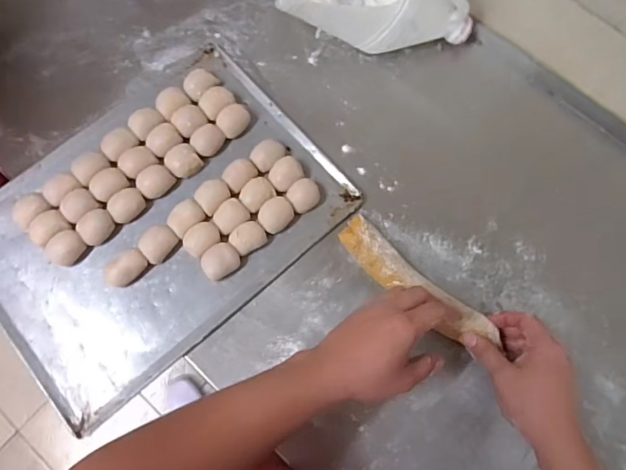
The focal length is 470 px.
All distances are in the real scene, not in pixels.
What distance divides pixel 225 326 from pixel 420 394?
0.247 m

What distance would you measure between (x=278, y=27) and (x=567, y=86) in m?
0.427

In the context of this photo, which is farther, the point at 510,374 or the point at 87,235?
the point at 87,235

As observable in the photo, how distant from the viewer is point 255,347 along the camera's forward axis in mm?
574

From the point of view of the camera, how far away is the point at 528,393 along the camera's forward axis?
0.468 m

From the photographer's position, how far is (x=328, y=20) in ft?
2.081

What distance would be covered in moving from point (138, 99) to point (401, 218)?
0.403 meters

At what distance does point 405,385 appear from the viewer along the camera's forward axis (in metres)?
0.457

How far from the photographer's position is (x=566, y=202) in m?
0.729

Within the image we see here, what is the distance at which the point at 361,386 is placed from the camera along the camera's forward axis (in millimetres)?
434

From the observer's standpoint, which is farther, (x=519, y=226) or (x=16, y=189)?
(x=519, y=226)

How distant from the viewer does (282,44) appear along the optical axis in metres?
0.706

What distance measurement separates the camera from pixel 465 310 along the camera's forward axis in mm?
559

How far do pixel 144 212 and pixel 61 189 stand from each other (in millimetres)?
113

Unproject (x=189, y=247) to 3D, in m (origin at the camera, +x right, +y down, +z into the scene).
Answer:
(-0.158, 0.016, 0.590)

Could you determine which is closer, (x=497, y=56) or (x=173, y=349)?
(x=173, y=349)

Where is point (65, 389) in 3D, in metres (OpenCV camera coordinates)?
(-0.296, 0.184, 0.546)

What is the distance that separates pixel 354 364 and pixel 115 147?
43.0 centimetres

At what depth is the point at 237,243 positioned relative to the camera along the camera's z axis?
582 mm

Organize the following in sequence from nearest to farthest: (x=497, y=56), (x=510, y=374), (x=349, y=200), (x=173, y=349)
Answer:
(x=510, y=374) < (x=173, y=349) < (x=349, y=200) < (x=497, y=56)

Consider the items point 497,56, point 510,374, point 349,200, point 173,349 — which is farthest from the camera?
point 497,56

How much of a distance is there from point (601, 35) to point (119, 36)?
65.6 cm

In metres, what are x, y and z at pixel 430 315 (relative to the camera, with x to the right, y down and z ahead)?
(0.112, 0.078, 0.459)
